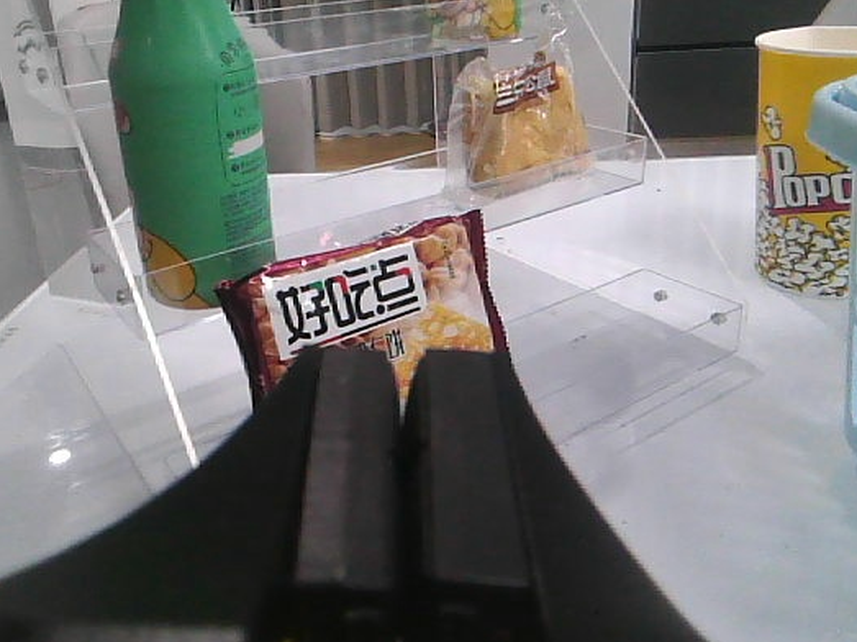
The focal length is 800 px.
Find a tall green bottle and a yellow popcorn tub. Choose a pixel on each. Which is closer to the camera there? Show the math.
Tall green bottle: at (187, 112), depth ≈ 35.1 cm
Yellow popcorn tub: at (805, 161), depth ≈ 54.9 cm
Comparison: 35.1 < 54.9
Closer to the camera: tall green bottle
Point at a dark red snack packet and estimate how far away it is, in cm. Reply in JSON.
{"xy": [371, 303], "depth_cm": 37.3}
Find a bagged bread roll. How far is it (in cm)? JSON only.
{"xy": [523, 112], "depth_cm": 48.8}
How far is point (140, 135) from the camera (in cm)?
35.7
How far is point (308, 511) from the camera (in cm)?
7.9
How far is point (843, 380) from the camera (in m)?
0.48
